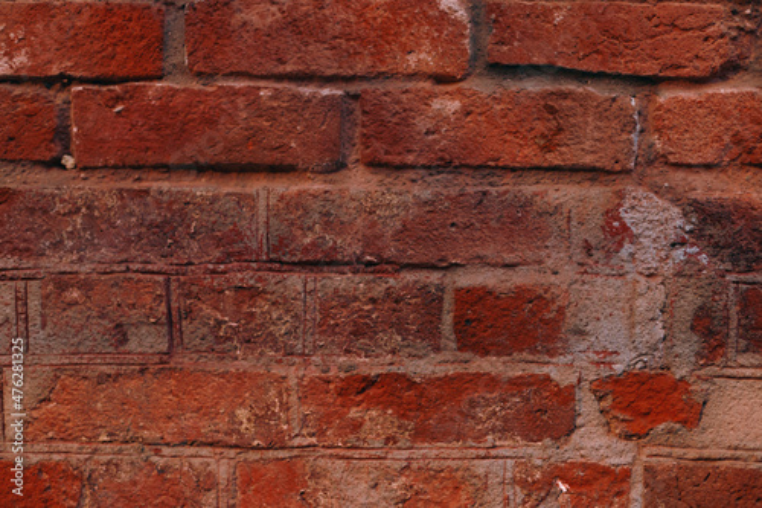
**Please compute the straight-line distance between the spot at pixel [709, 325] and the red brick at [415, 226]. (Unit: centimeters) Return JSON.**
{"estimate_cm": 25.3}

**Find the distance between the spot at pixel [52, 424] and the spot at pixel [742, 409]. (Unit: centimeters) Return JSON.**
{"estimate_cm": 56.8}

**Could you estimate how far the red brick at [415, 226] is from the camera in centimeters? Return JSON.**
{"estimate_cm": 49.0}

**What is the distance between the camera and the spot at pixel [709, 325] in centimeters? Return JSON.**
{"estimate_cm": 49.6}

**Give me the range from the camera to the spot at pixel [742, 409]. (Unit: centimeters) Return JSON.**
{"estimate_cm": 50.1}

**What depth would a depth sensor at the camera report for the spot at pixel [52, 424] in centimeters? Return JSON.**
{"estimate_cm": 50.2}

**How far does the spot at pixel [659, 160] lie from the point of view of this shot in centimeters? Return JSON.**
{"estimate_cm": 49.5}

